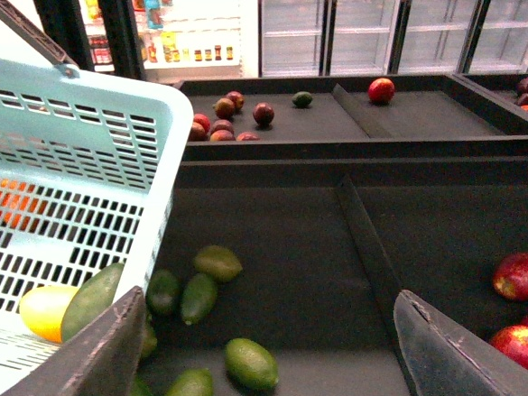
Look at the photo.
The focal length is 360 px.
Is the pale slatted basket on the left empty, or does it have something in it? It has something in it.
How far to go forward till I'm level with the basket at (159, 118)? Approx. 28.6 cm.
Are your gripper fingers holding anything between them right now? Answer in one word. No
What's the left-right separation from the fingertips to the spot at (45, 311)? Left: 22.6 cm.
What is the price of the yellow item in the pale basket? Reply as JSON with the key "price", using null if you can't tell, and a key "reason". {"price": null, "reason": "No price for it can be seen in the photo, so I can't tell."}
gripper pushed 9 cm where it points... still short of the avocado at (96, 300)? Yes.
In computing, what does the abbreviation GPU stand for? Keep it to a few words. Graphics processing unit
